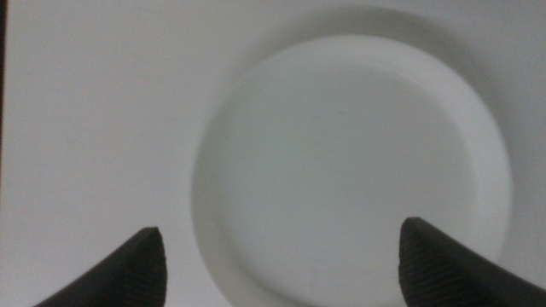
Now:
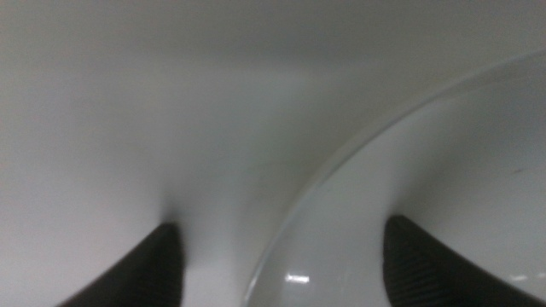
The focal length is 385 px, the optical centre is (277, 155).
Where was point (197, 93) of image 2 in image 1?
[196, 74]
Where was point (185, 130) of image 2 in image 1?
[189, 91]
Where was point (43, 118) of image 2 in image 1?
[127, 78]
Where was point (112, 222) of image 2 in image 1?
[146, 134]
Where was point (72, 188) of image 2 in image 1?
[131, 113]
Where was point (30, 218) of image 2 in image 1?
[108, 127]
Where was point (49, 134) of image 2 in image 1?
[128, 85]
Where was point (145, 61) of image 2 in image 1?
[176, 58]
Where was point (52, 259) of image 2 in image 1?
[112, 151]
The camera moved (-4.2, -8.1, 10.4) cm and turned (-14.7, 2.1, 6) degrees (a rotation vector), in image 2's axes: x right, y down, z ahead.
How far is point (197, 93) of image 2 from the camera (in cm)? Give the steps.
In image 1: (196, 74)
Lens distortion: small
With the camera's turn undone = (196, 74) rotated by (14.7, -2.1, -6) degrees = (159, -28)
Parallax in y = -28 - 93 = -121 px
Pixels from centre = -28 - 155 = -183 px
Depth = (focal length * move down - pixels from centre * move ahead) / parallax = (385 * (-8.1) - (-183) * 10.4) / (-121) = (-3118.5 - (-1903.2)) / (-121) = -1215.3 / (-121) = 10.0 cm
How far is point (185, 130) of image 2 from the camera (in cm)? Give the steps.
In image 1: (189, 91)
Lens distortion: small
With the camera's turn undone = (189, 91) rotated by (14.7, -2.1, -6) degrees = (154, -7)
Parallax in y = -7 - 130 = -137 px
Pixels from centre = -7 - 155 = -162 px
Depth = (focal length * move down - pixels from centre * move ahead) / parallax = (385 * (-8.1) - (-162) * 10.4) / (-137) = (-3118.5 - (-1684.8)) / (-137) = -1433.7 / (-137) = 10.5 cm
